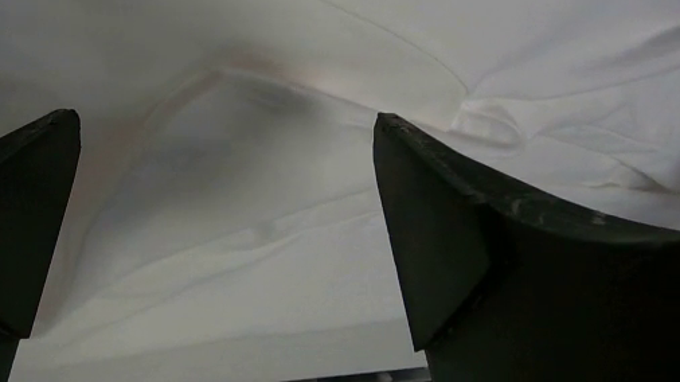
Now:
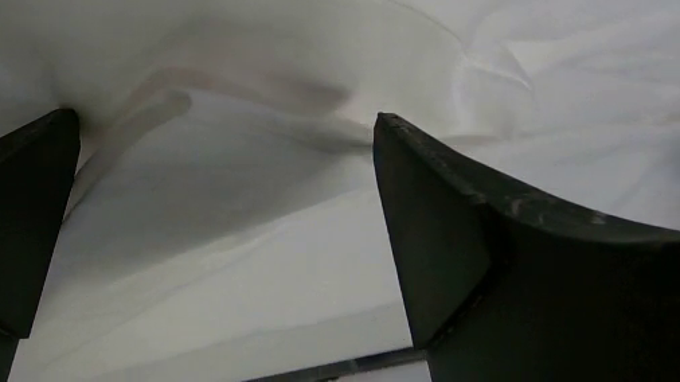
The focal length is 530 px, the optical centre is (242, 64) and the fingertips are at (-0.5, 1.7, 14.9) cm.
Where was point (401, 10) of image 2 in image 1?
[421, 58]
